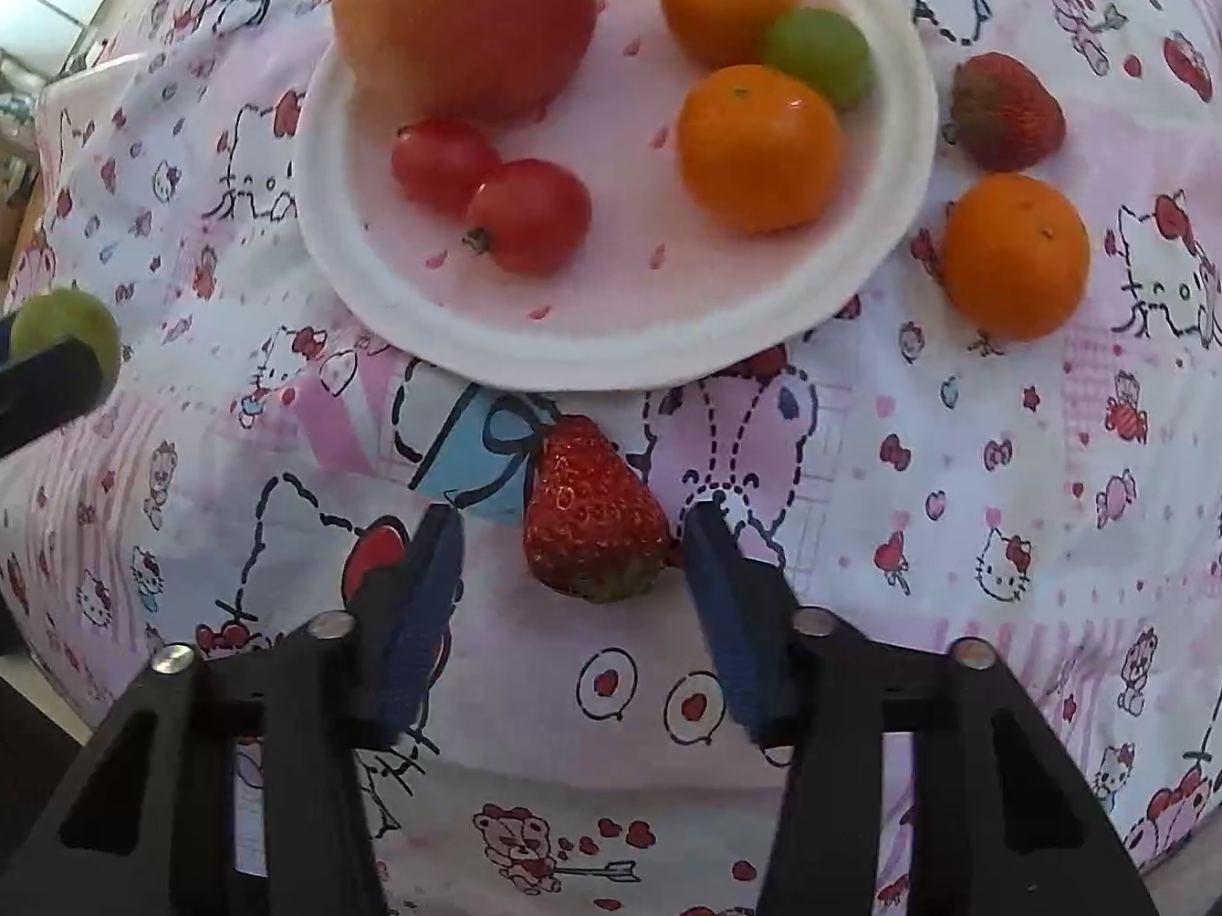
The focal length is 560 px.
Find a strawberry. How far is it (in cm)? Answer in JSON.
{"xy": [590, 525], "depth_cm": 11.2}
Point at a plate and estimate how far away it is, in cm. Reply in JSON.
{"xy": [614, 335], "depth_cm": 13.6}
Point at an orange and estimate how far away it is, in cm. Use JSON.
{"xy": [1015, 255], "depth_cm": 9.8}
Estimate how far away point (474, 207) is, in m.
0.141
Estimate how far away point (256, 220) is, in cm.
18.6
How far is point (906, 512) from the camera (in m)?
0.119
